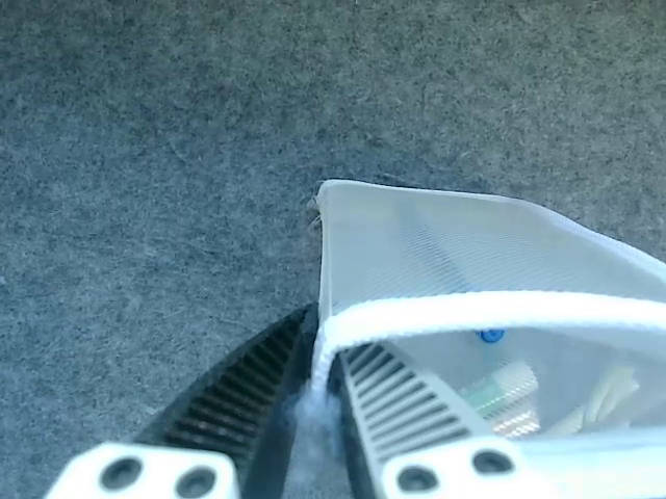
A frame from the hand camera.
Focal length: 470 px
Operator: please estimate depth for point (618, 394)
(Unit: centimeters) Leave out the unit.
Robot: 27.4
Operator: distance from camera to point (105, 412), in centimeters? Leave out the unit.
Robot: 28.9
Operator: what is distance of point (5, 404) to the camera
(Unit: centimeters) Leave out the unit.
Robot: 28.9
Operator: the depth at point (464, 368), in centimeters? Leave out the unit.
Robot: 27.5
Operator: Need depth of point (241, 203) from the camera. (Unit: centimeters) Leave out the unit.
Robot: 30.1
